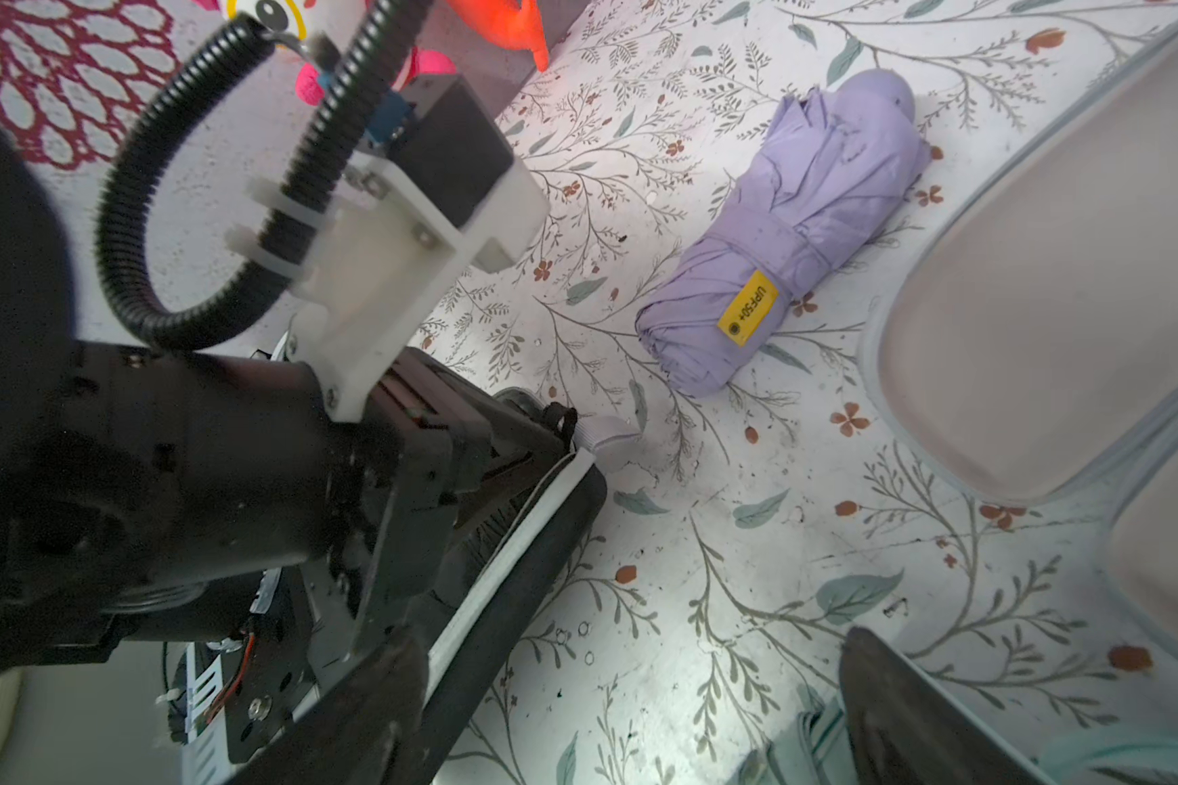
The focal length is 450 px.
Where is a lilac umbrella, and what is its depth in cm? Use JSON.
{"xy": [835, 167], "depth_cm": 20.0}
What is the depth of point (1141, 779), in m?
0.12
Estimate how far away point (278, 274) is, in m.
0.11
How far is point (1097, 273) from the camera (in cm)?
16.2
